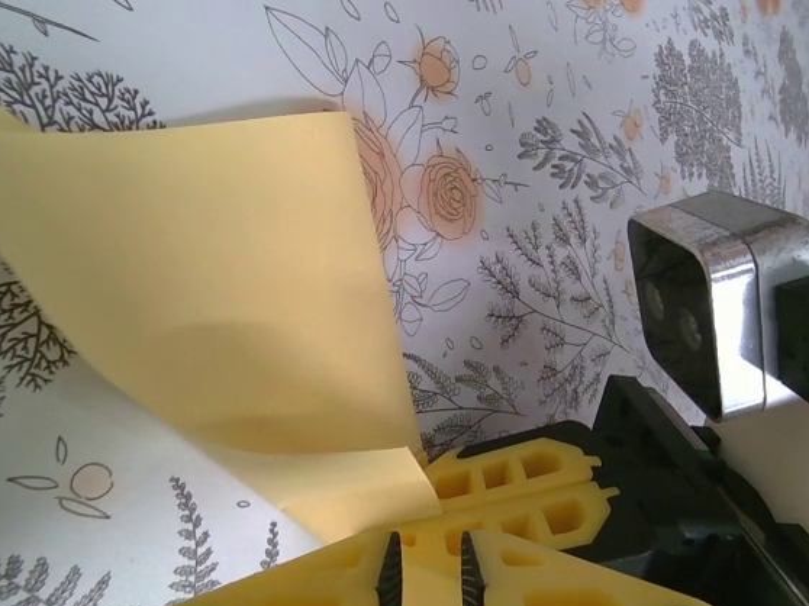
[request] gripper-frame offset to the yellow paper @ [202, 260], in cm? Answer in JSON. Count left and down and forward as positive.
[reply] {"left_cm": 5, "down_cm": -4, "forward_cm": 5}
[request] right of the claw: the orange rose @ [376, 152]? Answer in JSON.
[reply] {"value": false}
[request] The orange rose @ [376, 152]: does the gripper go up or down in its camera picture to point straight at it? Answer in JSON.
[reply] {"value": "up"}
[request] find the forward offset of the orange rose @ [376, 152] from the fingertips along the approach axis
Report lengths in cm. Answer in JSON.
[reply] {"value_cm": 10}
